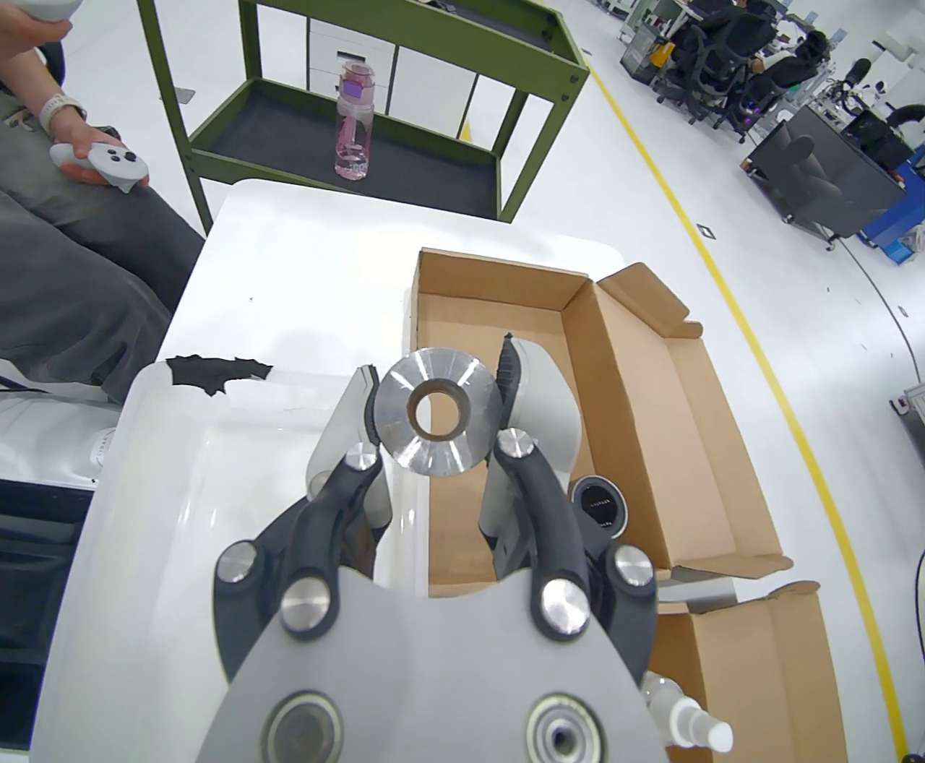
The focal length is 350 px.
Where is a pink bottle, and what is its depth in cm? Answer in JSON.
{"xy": [358, 80], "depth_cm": 61.9}
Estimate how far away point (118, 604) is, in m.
0.233
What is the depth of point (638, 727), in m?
0.043
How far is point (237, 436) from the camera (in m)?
0.309
